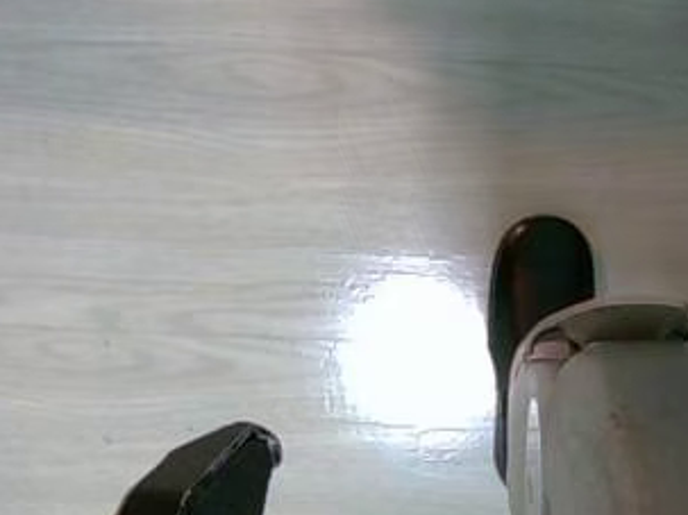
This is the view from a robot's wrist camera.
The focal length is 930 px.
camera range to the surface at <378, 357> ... 64cm.
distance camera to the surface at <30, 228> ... 65cm.
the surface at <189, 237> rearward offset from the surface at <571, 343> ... 29cm.
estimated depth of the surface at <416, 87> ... 60cm.
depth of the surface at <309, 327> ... 64cm.
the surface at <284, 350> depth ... 64cm.
